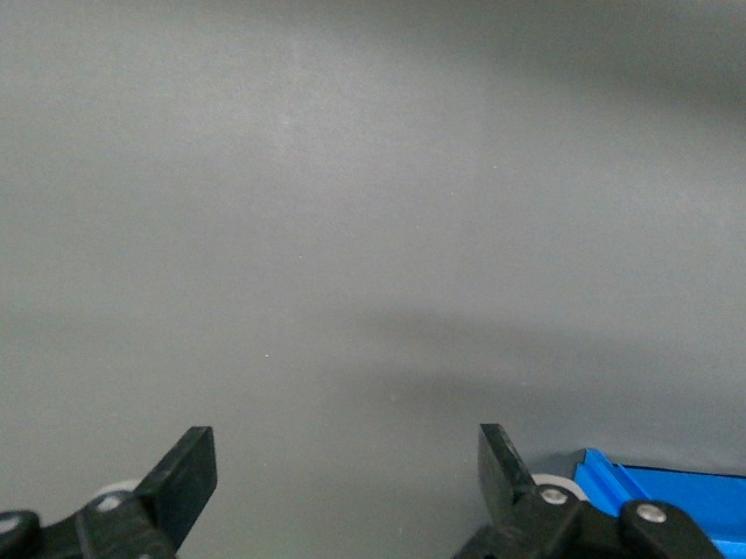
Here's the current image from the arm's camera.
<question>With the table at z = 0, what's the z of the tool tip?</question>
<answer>I'd estimate 36.6 centimetres.</answer>
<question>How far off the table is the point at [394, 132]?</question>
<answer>Its height is 0.0 centimetres.</answer>
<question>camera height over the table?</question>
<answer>The camera is at 51.8 centimetres.</answer>
